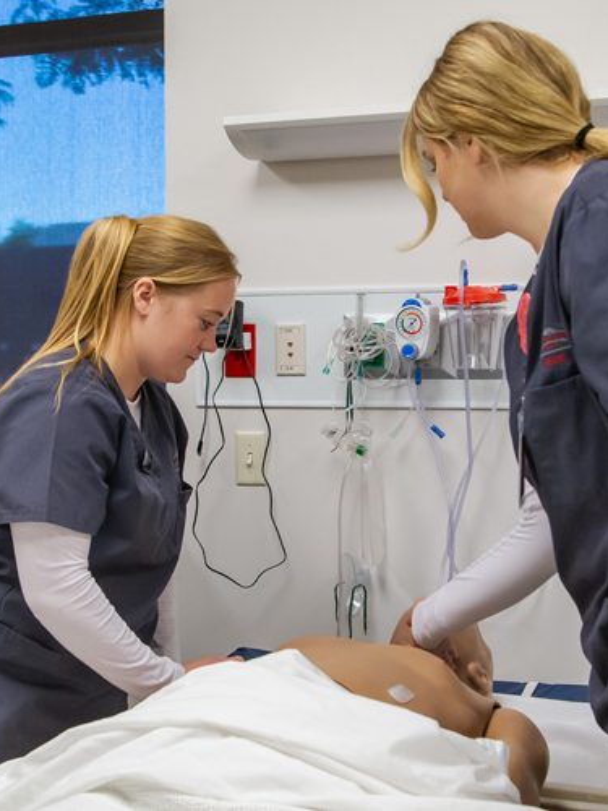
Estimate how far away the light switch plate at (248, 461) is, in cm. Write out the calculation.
Endpoints: (250, 430), (249, 486)
True span ≈ 12.9 cm
Span in pixels = √((250 − 249)² + (486 − 430)²) = 56 px
Focal length ≈ 910 px
Distance = focal length × true span / span in pixels = 910 × 12.9 / 56 = 209.6 cm
